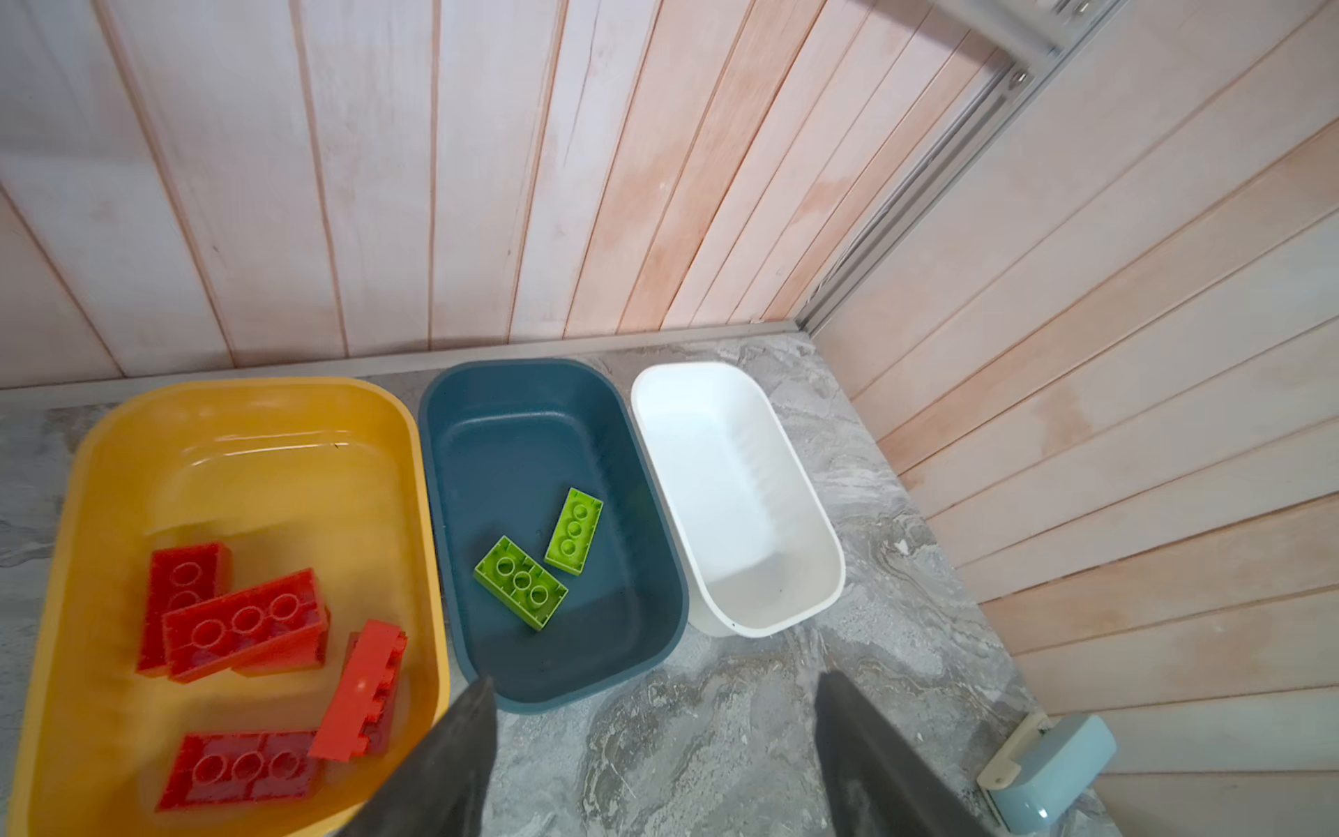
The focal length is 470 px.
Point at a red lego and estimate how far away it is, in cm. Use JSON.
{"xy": [369, 675], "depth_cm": 25.5}
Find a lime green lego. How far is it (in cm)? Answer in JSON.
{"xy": [523, 585], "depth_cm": 35.3}
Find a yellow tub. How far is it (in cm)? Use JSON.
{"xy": [281, 466], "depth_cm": 33.3}
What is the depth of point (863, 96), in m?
0.450
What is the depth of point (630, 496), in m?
0.398
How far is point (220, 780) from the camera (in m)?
0.235
